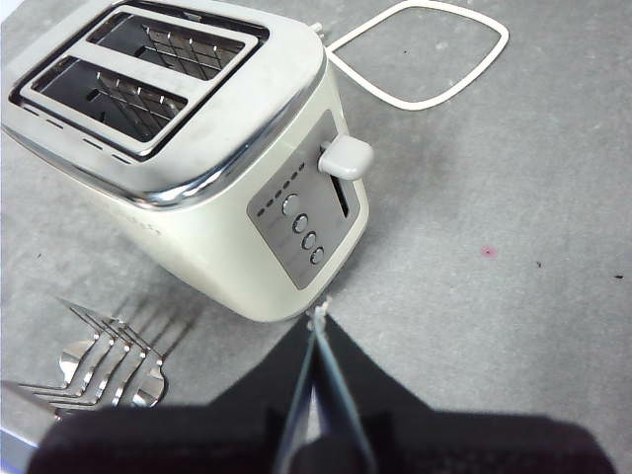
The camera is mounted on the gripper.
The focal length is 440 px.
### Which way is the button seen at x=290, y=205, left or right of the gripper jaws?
left

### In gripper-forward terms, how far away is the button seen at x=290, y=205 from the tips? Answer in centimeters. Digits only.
14.4

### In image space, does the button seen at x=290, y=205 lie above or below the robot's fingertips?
above

